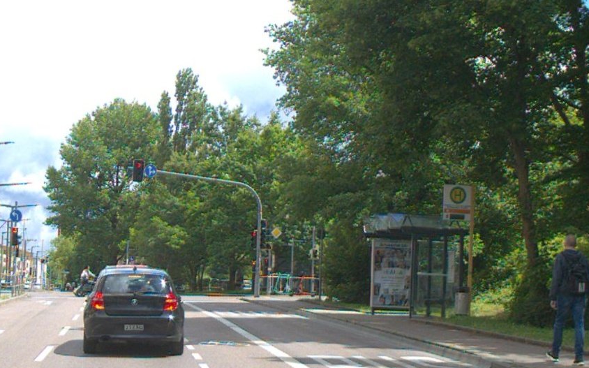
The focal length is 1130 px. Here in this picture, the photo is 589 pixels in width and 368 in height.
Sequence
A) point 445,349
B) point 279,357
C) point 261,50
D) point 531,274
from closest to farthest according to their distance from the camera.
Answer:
point 279,357
point 445,349
point 531,274
point 261,50

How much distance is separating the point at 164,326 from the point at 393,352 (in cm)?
452

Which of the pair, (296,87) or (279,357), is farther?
(296,87)

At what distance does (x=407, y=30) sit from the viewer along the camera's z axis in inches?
1149

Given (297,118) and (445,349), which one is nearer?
(445,349)

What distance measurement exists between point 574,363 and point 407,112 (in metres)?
12.9

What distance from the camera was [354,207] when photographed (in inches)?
1537

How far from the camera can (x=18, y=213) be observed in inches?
2098

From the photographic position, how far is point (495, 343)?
2119cm

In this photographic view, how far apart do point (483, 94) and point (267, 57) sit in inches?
462

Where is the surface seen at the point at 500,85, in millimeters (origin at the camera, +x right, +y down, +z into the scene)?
(5030, -2280, 28724)

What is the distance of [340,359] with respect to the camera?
18767 millimetres

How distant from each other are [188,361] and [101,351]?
5.53ft

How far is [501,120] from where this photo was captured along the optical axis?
27.8 metres

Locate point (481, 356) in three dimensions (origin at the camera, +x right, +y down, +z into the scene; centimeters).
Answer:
(303, 268, 1859)

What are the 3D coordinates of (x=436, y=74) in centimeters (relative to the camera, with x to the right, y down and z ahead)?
(382, -283, 3161)

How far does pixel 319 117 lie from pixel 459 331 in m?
17.1

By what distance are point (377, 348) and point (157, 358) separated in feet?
16.4

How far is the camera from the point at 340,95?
131ft

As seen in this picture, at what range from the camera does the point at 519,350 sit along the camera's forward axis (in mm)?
19478

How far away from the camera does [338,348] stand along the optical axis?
834 inches

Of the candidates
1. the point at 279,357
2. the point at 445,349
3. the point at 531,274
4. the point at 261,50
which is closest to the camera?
the point at 279,357

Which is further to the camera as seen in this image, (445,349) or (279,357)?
(445,349)
